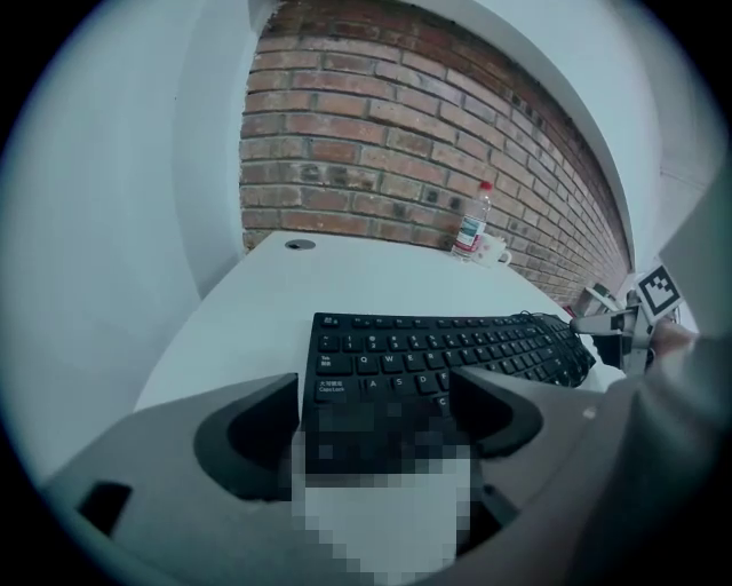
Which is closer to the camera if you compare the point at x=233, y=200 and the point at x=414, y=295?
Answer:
point at x=414, y=295
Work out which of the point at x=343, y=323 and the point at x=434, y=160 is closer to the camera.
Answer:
point at x=343, y=323
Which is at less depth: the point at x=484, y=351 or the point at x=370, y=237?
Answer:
point at x=484, y=351
